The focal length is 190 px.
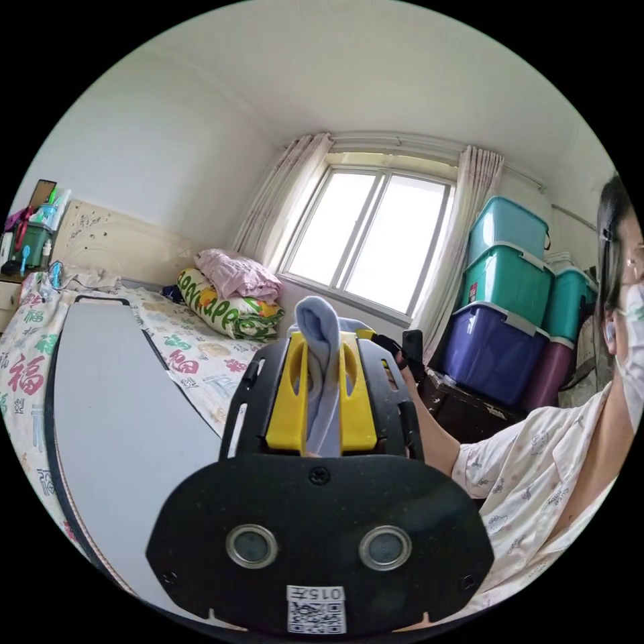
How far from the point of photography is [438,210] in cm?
210.4

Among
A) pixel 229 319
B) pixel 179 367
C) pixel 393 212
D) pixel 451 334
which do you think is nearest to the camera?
pixel 179 367

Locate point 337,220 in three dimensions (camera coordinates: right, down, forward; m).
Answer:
(0.215, -1.758, 2.793)

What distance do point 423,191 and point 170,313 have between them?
3.841m

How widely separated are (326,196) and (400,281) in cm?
206.6

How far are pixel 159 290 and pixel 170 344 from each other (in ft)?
5.828

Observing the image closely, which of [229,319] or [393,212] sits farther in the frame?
[393,212]

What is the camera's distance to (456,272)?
1.531 meters

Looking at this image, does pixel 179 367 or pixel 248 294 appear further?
pixel 248 294

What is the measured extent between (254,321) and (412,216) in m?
2.608

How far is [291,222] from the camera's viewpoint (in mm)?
2792

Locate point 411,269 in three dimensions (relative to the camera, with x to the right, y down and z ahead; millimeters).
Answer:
(1155, -778, 2274)

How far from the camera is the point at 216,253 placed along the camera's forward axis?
2279 millimetres

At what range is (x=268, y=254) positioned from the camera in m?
2.724

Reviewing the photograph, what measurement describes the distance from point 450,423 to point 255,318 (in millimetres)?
2181

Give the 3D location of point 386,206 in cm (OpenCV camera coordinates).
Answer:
(95.3, -184.0, 243.7)

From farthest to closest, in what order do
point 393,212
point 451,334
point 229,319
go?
point 393,212
point 229,319
point 451,334

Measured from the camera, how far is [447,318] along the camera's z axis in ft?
4.973

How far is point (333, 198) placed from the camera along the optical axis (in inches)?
112.33

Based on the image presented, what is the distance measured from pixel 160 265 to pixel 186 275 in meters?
0.638

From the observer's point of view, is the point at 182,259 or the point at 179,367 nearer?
the point at 179,367

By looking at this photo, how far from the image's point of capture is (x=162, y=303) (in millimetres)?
1903

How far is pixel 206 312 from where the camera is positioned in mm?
1954
